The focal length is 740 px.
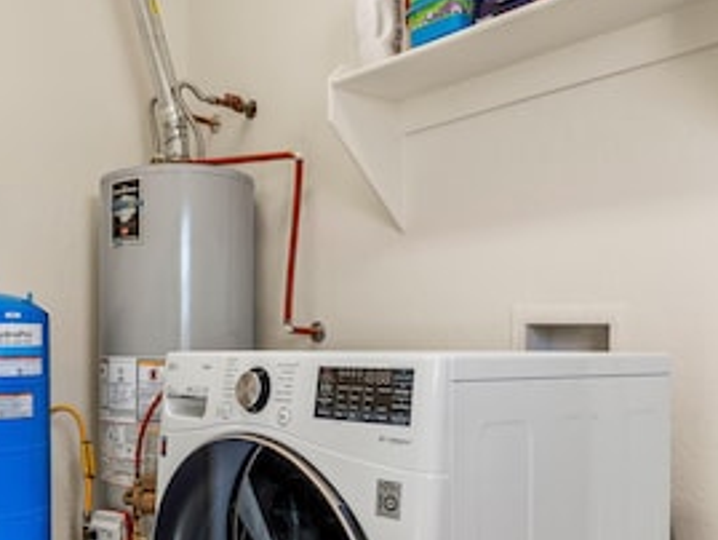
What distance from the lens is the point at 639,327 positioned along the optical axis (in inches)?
61.5

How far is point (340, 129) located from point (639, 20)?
621mm

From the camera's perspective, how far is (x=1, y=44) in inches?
81.1

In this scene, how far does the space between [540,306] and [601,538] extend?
62cm

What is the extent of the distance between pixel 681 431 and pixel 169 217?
123cm

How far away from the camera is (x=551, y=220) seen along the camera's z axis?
1708mm

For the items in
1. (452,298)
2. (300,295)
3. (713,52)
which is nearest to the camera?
(713,52)

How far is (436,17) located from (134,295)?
3.20 feet

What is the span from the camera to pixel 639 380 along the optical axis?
125cm

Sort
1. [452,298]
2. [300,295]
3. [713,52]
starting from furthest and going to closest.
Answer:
[300,295], [452,298], [713,52]

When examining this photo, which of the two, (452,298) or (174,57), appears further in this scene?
(174,57)

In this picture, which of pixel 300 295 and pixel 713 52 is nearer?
pixel 713 52

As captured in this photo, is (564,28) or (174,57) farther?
(174,57)

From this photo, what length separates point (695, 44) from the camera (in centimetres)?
155

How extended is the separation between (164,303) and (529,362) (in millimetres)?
1142

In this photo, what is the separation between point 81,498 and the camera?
6.83 feet

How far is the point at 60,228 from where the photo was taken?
2.13 m

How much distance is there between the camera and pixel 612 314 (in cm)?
159

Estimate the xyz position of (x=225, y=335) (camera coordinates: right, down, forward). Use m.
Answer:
(-0.37, 0.18, 2.00)

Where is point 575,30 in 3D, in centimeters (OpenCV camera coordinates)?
(39, -46, 164)

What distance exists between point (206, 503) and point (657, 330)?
0.90 meters

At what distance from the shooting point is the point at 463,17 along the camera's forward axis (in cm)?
166

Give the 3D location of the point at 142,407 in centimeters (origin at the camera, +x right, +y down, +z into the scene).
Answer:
(-57, 36, 186)
